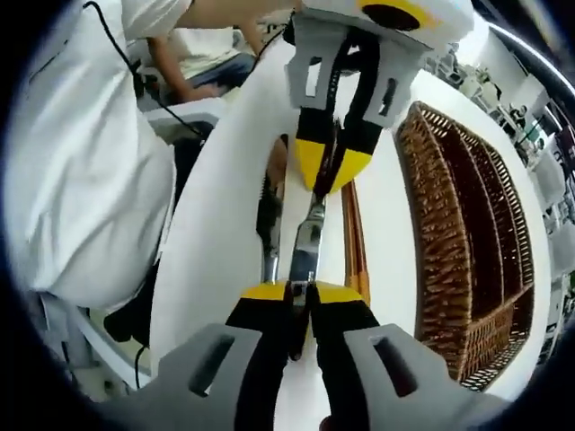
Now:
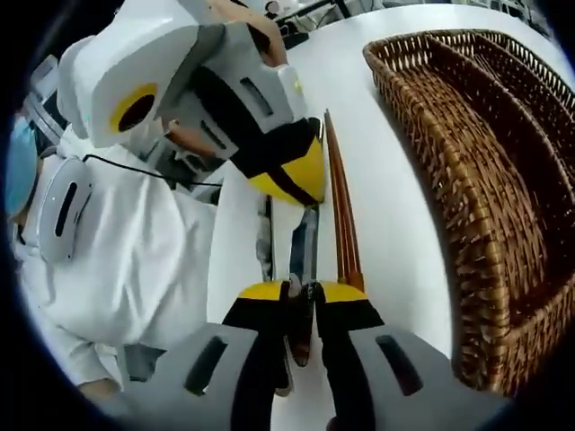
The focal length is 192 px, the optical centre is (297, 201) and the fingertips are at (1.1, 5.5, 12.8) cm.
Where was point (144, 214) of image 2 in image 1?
[100, 116]
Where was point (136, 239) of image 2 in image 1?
[78, 146]
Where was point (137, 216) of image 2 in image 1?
[91, 115]
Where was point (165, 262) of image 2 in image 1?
[98, 193]
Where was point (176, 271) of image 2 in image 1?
[111, 208]
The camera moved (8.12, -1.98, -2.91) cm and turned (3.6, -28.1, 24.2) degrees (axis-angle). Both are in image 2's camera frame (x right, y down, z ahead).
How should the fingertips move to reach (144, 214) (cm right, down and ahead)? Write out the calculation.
In image 1: (100, 116)
Lens distortion: too large to triangulate
Depth by eye ≈ 21.7 cm
Right of the camera ≈ -23.0 cm
Down from the camera ≈ 1.9 cm
Offset = (right, down, depth) - fingertips = (-23.0, 1.9, 21.7) - (1.1, 5.5, 12.8) = (-24.1, -3.6, 8.9) cm
If I closed now, would that point be between the fingertips? no
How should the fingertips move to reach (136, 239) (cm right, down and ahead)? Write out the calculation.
In image 1: (78, 146)
Lens distortion: too large to triangulate
Depth by eye ≈ 19.2 cm
Right of the camera ≈ -22.7 cm
Down from the camera ≈ 5.4 cm
Offset = (right, down, depth) - fingertips = (-22.7, 5.4, 19.2) - (1.1, 5.5, 12.8) = (-23.8, -0.1, 6.4) cm
If I closed now, would that point be between the fingertips? no
